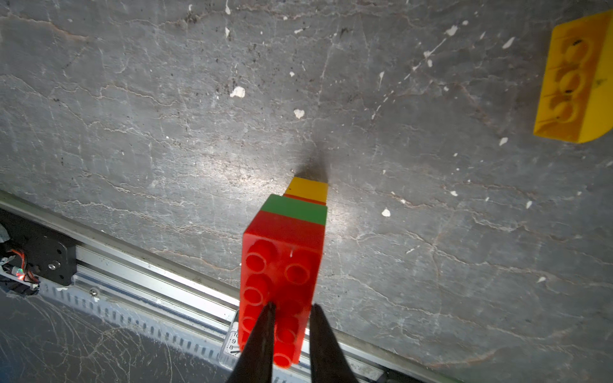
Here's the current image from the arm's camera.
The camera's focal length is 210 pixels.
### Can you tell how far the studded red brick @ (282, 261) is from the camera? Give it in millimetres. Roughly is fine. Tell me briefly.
Close to 85 mm.

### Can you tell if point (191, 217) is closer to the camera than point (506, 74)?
Nope.

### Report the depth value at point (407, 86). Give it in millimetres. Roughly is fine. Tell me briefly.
The camera is 157 mm from point (407, 86).

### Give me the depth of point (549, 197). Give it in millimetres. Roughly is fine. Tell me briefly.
I'd say 172 mm.

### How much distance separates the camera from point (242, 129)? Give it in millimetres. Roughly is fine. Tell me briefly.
Around 183 mm.

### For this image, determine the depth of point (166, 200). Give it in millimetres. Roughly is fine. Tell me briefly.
219 mm or so.

